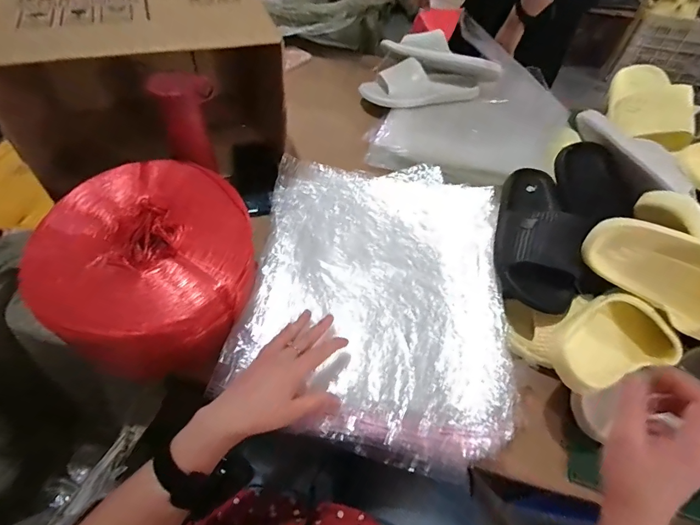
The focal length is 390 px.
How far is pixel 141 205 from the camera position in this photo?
1.749 ft

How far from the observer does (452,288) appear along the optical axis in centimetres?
57.5

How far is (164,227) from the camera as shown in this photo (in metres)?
0.52

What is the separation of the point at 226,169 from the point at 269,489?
57.7 centimetres

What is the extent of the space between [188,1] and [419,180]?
1.591 feet

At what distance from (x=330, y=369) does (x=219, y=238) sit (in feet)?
0.72

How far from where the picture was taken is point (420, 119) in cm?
85.3

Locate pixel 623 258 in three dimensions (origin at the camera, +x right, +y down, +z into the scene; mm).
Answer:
(364, -5, 515)

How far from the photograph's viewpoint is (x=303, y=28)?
3.378 feet

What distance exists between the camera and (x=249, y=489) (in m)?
0.53

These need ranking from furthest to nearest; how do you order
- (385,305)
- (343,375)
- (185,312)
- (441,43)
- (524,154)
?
(441,43) > (524,154) > (385,305) > (343,375) > (185,312)

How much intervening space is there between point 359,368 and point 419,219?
0.922 ft

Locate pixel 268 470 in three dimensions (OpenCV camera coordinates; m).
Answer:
(-0.116, 0.296, 0.551)

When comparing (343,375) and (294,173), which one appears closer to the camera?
(343,375)

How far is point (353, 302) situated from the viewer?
0.55 m

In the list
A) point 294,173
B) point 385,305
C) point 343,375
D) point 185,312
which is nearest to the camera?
point 185,312

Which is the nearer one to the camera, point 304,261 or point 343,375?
point 343,375

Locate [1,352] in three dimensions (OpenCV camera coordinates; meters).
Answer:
(-0.628, 0.162, 0.699)

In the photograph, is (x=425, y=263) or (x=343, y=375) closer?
(x=343, y=375)

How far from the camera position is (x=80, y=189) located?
1.766 ft

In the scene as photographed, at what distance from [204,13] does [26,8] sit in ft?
0.82

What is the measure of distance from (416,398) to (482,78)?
80.5 centimetres

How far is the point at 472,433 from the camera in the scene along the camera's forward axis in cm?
46.6
